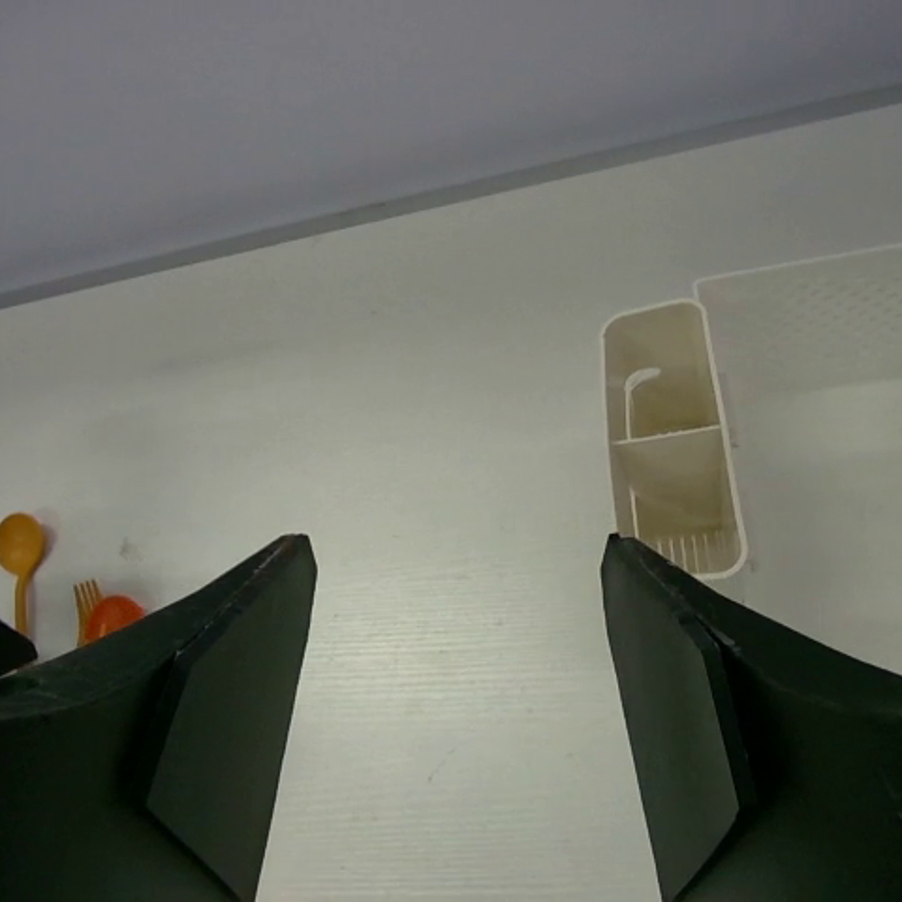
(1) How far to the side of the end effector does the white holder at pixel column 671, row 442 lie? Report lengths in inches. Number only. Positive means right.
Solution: +3.3
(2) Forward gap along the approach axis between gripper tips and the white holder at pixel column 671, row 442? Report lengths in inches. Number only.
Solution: 4.3
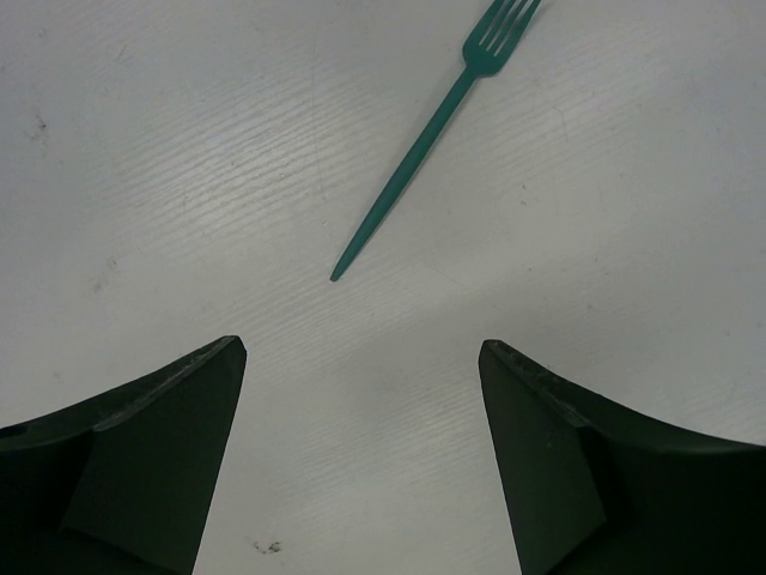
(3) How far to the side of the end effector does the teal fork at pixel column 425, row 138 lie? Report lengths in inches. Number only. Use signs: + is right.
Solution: +1.2
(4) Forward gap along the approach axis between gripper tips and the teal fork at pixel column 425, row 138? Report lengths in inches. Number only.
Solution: 5.3
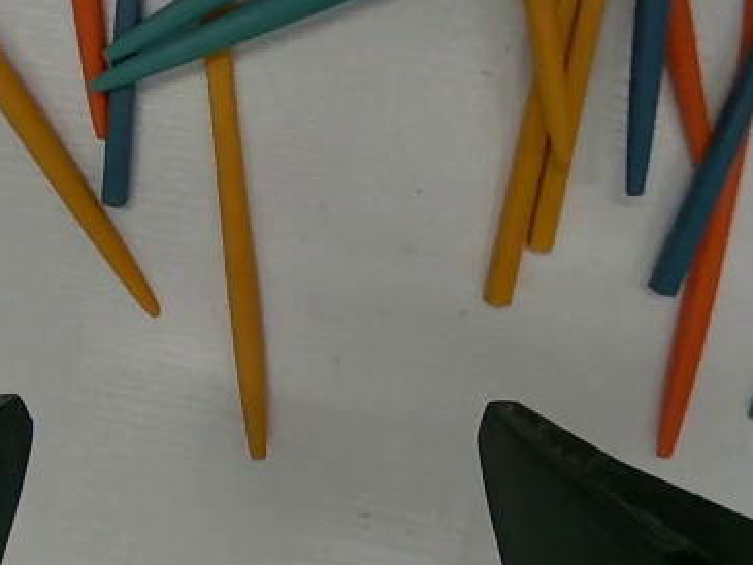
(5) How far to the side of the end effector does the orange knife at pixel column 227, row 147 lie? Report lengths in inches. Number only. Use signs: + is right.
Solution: -0.4
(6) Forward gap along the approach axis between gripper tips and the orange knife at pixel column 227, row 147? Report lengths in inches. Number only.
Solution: 3.7
